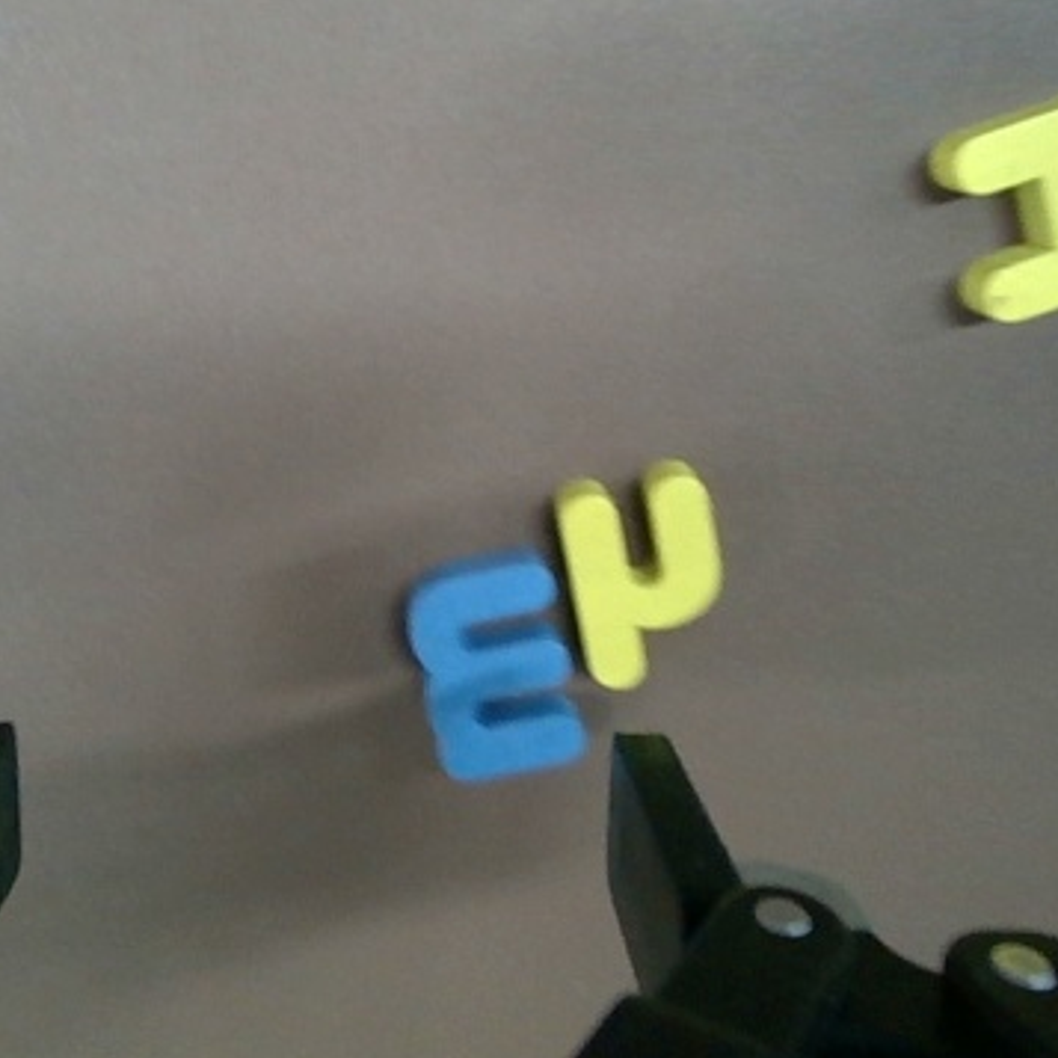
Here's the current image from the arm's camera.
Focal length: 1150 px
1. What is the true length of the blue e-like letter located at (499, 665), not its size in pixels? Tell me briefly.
The estimated length of the blue e-like letter located at (499, 665) is 3.7cm.
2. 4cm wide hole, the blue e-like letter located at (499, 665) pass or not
yep
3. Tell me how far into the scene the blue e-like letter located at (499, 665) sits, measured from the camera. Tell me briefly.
The blue e-like letter located at (499, 665) has a depth from the camera of 18.6cm.
